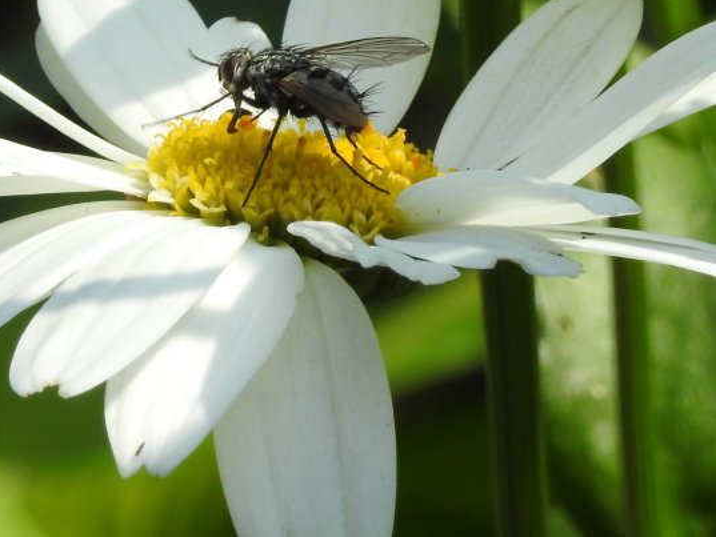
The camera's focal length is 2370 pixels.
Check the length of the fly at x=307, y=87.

I'd say 16 mm.

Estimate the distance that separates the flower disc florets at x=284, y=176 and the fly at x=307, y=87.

Around 7 mm.

